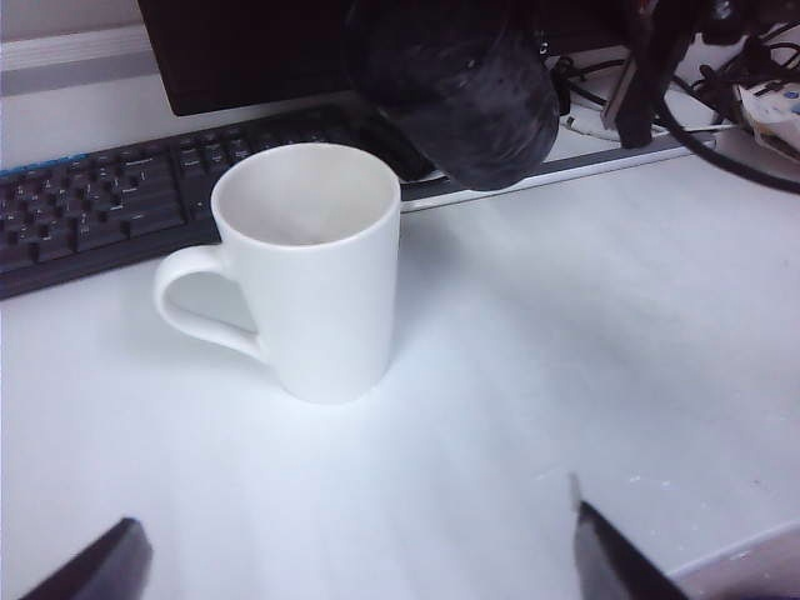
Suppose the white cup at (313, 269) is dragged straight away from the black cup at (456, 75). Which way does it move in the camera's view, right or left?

Left

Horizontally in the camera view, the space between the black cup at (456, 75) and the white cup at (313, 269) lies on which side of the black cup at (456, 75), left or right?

Left

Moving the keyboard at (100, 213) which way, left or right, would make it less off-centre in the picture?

Right

